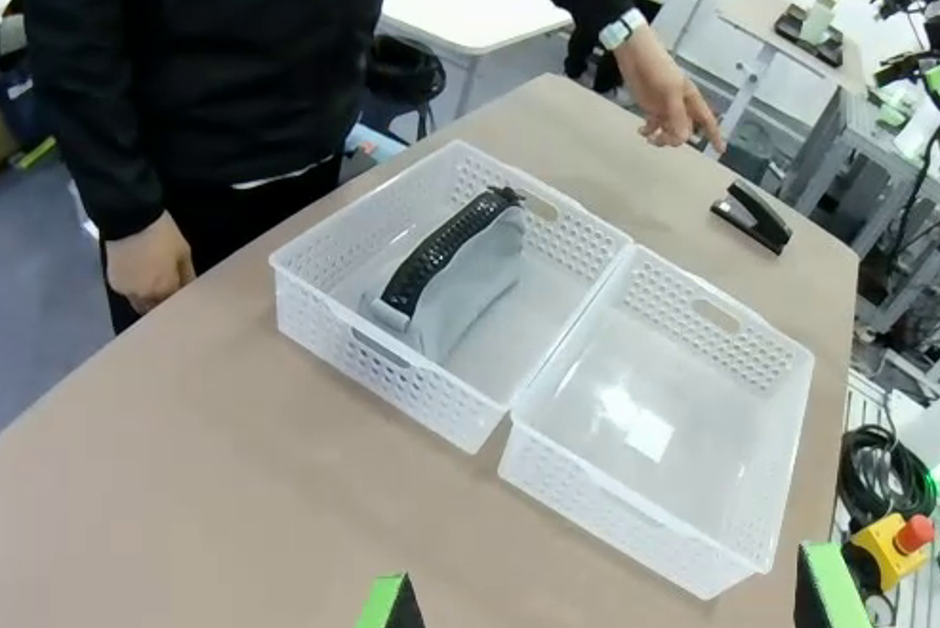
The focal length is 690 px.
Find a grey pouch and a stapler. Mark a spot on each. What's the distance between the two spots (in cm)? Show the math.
Grey pouch: pixel (437, 289), depth ≈ 52.8 cm
Stapler: pixel (742, 209), depth ≈ 95.0 cm
Offset in the image plane ≈ 41.3 cm
Depth offset = 95.0 − 52.8 = 42.2 cm
Straight-line distance = √(offset in the image plane² + depth offset²) = √(41.3² + 42.2²) = 59.0 cm
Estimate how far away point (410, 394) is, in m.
0.51
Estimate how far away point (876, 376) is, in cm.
243.6
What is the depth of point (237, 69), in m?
0.54
